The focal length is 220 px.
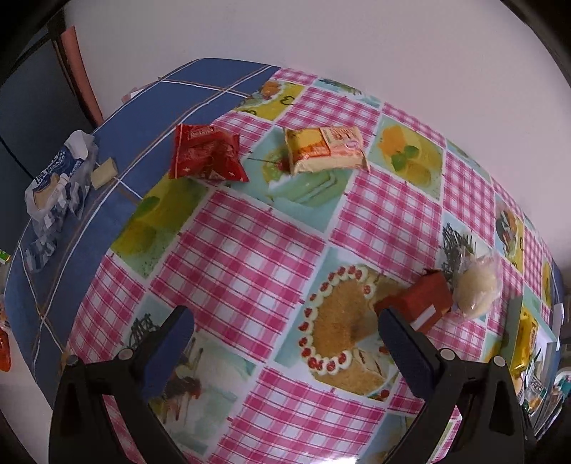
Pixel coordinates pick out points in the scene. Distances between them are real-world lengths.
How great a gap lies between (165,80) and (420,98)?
19.73 inches

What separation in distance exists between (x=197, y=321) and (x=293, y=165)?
169mm

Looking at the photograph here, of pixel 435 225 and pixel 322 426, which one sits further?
pixel 435 225

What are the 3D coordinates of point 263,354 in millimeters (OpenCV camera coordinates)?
(-17, 89, 162)

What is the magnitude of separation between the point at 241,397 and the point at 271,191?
19.4 cm

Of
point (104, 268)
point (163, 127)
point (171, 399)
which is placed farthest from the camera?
point (163, 127)

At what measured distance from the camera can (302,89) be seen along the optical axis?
0.295m

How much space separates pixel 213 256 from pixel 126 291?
0.097m

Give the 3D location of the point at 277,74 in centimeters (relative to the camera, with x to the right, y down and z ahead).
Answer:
(-1.2, -30.6, 30.9)

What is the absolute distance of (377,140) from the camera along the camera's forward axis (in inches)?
10.34

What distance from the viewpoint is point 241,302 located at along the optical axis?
0.580ft

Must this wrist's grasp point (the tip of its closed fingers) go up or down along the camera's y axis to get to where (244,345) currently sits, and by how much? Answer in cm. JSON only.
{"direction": "down", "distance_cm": 4.7}

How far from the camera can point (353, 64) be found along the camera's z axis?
0.271 m

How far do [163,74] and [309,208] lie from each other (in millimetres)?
626

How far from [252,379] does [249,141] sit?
25.5 cm

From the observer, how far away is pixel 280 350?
16.4 cm

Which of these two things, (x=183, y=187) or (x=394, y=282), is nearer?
(x=394, y=282)

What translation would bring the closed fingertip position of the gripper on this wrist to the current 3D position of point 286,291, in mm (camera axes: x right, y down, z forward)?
(2, 5, 53)

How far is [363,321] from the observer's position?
7.00 inches

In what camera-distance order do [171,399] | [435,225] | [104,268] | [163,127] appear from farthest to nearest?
[163,127]
[435,225]
[104,268]
[171,399]

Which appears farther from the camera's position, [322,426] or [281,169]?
[281,169]

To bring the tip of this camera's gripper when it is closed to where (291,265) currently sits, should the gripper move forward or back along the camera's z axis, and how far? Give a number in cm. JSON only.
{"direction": "forward", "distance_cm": 6.2}

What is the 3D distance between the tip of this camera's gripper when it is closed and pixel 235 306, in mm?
63

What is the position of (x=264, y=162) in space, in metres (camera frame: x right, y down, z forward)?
(-0.022, -0.091, 0.233)

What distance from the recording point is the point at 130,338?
15.2 cm

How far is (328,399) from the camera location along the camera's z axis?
150 mm

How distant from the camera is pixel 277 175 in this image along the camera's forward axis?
0.228 meters
